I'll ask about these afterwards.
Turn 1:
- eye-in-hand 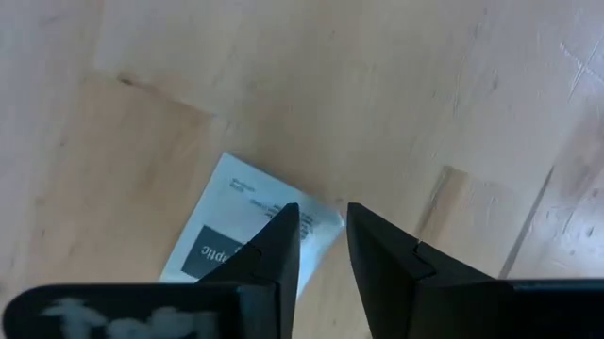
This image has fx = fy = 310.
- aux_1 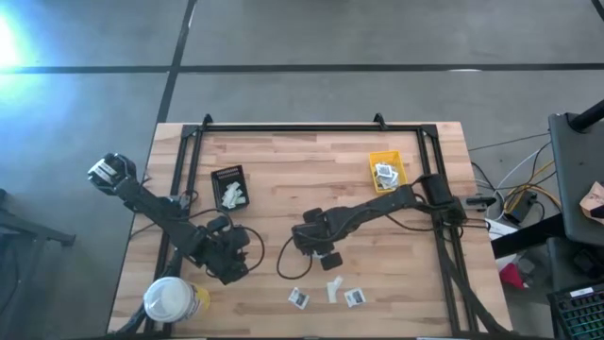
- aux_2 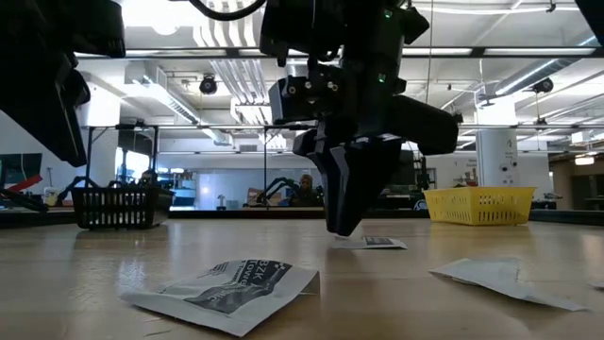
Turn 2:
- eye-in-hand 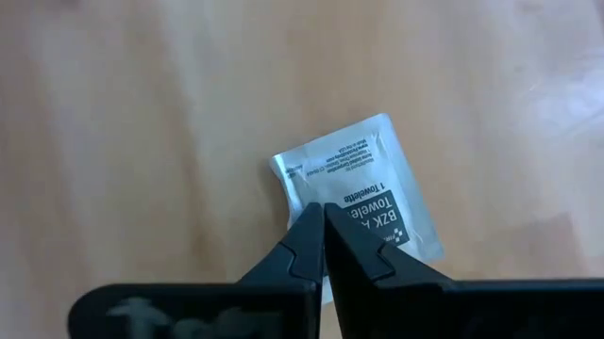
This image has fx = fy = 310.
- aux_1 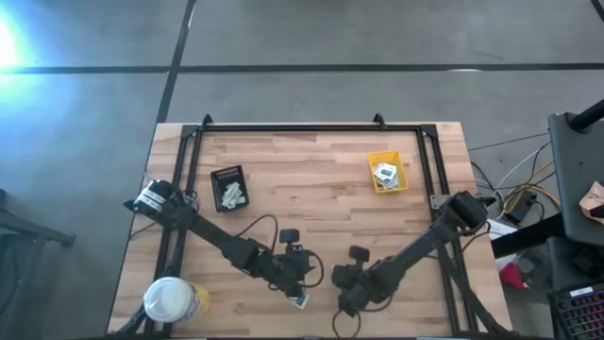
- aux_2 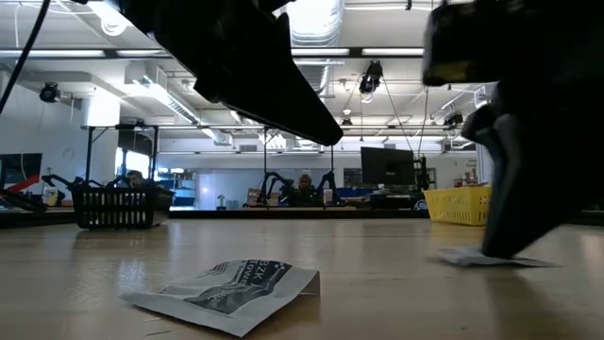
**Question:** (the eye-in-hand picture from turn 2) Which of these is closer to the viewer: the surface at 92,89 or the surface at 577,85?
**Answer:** the surface at 92,89

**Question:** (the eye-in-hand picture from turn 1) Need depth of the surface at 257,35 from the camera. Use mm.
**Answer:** ~105 mm

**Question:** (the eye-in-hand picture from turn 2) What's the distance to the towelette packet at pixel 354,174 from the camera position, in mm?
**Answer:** ~106 mm

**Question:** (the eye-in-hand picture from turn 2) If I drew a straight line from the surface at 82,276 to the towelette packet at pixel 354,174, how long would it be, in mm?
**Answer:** ~93 mm

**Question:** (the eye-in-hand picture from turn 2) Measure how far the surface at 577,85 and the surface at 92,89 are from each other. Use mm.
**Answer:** ~179 mm

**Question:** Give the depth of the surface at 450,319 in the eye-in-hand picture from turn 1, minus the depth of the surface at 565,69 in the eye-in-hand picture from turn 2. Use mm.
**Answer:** -70 mm

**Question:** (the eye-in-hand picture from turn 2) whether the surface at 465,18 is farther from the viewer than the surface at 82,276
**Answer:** yes

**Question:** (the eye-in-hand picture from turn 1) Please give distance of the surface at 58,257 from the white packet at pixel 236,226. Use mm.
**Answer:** ~66 mm

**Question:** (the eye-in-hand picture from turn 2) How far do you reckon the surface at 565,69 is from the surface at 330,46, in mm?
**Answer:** ~95 mm

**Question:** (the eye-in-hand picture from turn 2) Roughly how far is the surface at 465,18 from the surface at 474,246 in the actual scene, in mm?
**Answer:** ~86 mm

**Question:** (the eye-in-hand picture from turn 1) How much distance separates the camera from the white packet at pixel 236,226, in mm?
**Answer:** ~114 mm

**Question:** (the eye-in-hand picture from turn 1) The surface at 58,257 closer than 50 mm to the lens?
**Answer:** no

